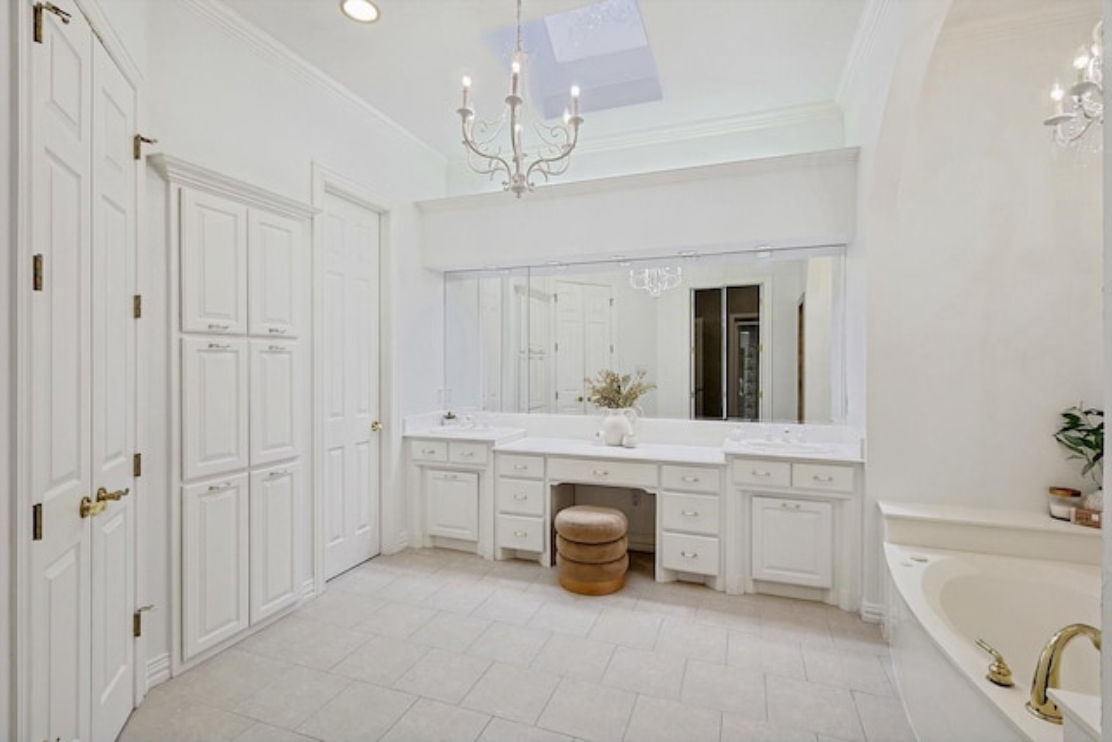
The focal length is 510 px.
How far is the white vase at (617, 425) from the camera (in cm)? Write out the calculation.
Opposite edges: (619, 408), (619, 446)
Real size ~ 26.7 cm
Apparent size = 446 - 408 = 38 px
Distance from the camera = focal length * real size / apparent size = 510 * 26.7 / 38 = 358.3 cm
